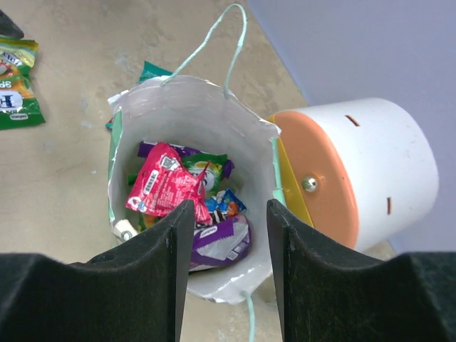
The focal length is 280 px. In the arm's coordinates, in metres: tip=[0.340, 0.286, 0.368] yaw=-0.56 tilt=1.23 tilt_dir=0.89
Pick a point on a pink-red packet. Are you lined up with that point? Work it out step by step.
Pink-red packet: pixel (164, 184)
Where the gripper would land if lowered straight down: (164, 246)
Offset right in the image ≈ -0.020 m
Offset up in the image ≈ 0.060 m
Image right, in the arm's axes = (cos(yaw), sin(yaw)) = (cos(-0.56), sin(-0.56)) = (0.847, -0.531)
Image up, in the arm's axes = (-sin(yaw), cos(yaw)) = (0.531, 0.847)
Move = offset right × image right + offset up × image up = -0.020 × (0.847, -0.531) + 0.060 × (0.531, 0.847) = (0.015, 0.061) m
New position = tip + move = (0.340, 0.286) + (0.015, 0.061) = (0.355, 0.347) m
Length of the move = √(0.015² + 0.061²) = 0.063 m
Lined up (within 0.02 m)? 0.063 ≥ 0.02, so no
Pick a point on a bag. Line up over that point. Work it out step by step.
Bag: pixel (184, 110)
Where the gripper would land if lowered straight down: (164, 246)
Offset right in the image ≈ -0.005 m, ignoring height (the point only appears right of the landing spot because of the viewpoint)
Offset up in the image ≈ 0.148 m
Image right, in the arm's axes = (cos(yaw), sin(yaw)) = (cos(-0.56), sin(-0.56)) = (0.847, -0.531)
Image up, in the arm's axes = (-sin(yaw), cos(yaw)) = (0.531, 0.847)
Move = offset right × image right + offset up × image up = -0.005 × (0.847, -0.531) + 0.148 × (0.531, 0.847) = (0.074, 0.128) m
New position = tip + move = (0.340, 0.286) + (0.074, 0.128) = (0.414, 0.414) m
Length of the move = √(0.074² + 0.128²) = 0.148 m
Lined up already (within 0.02 m)? 0.148 ≥ 0.02, so no
